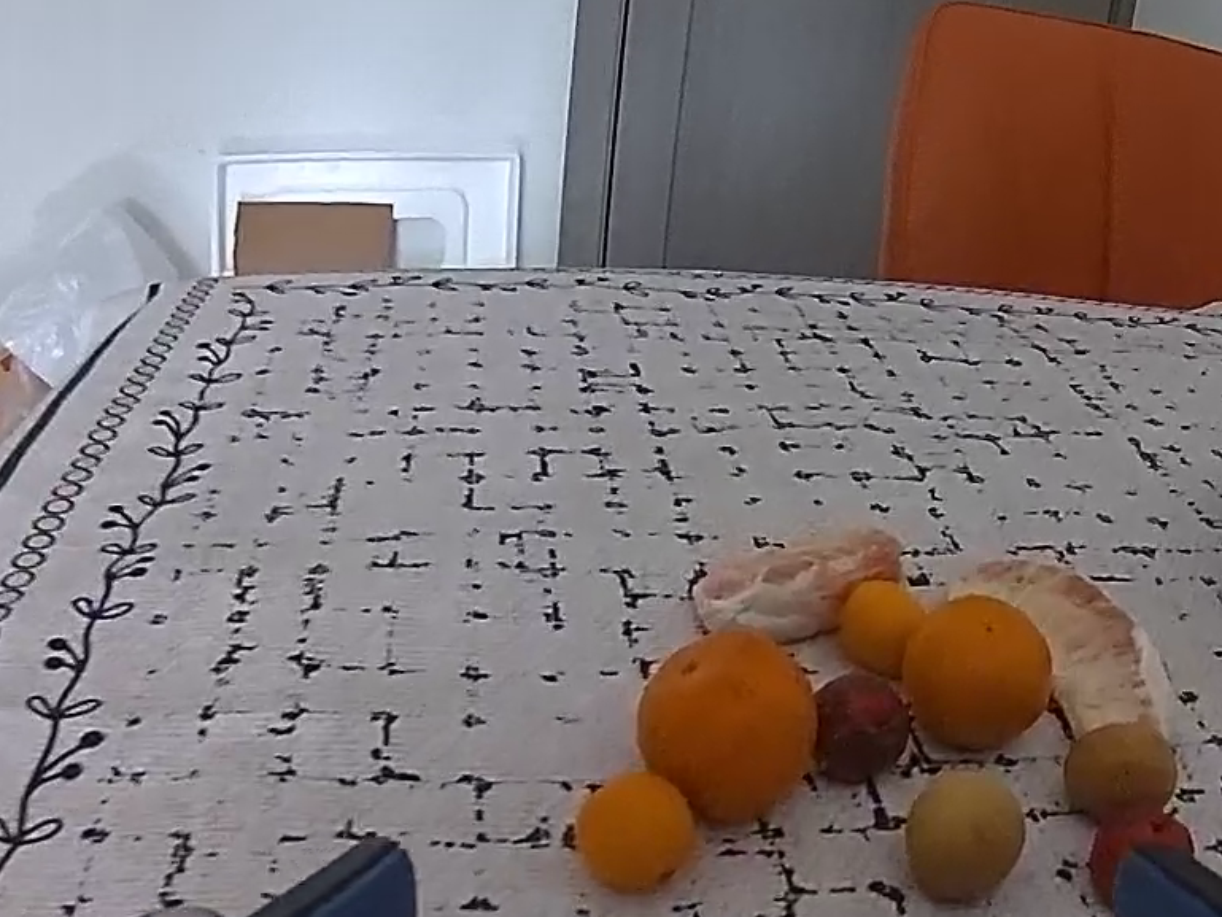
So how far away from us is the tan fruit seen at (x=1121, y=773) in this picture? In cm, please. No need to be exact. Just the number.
27
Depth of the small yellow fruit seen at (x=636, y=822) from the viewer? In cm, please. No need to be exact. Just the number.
24
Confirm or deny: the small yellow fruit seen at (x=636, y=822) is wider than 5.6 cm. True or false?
false
